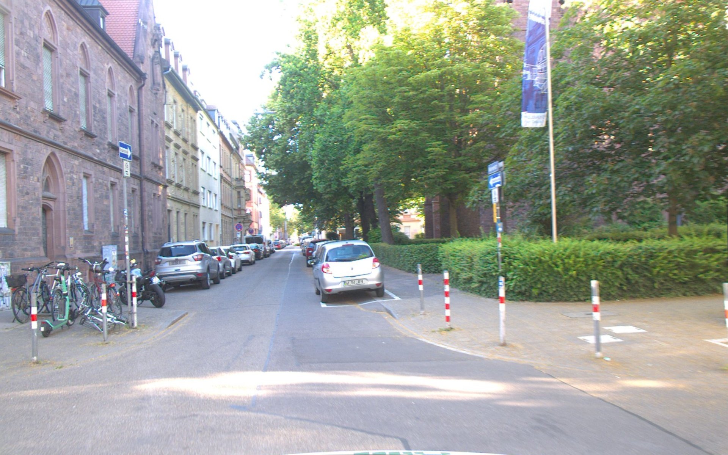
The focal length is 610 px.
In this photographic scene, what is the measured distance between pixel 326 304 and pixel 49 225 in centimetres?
1088

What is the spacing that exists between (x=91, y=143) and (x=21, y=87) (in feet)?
19.3

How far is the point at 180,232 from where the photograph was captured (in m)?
40.2

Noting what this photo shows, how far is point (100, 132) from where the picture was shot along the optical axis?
24.3 metres

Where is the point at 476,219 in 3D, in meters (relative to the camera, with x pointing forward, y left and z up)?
(41.66, -7.26, 0.29)

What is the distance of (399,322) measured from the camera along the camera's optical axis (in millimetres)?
11619

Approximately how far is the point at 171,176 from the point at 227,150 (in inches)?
1241

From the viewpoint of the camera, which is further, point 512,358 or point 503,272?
point 503,272

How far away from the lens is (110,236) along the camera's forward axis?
987 inches

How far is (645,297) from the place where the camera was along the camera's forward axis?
12530 mm

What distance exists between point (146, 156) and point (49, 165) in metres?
10.8

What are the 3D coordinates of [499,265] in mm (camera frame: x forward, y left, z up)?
(13560, -2878, -889)

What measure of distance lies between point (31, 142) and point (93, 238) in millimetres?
5886

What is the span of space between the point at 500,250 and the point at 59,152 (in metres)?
14.7

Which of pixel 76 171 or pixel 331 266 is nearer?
pixel 331 266

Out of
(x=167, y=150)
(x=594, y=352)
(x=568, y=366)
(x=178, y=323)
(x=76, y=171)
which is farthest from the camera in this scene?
(x=167, y=150)

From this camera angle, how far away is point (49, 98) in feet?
65.3

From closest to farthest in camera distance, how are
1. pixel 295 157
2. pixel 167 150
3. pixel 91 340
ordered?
pixel 91 340 < pixel 167 150 < pixel 295 157

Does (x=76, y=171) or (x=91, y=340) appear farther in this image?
(x=76, y=171)

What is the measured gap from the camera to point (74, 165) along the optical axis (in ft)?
69.9

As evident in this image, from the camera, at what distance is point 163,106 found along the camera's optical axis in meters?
34.9

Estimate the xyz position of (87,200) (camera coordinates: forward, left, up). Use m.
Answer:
(22.98, 10.62, 0.86)

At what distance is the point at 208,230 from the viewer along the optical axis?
51.0 meters
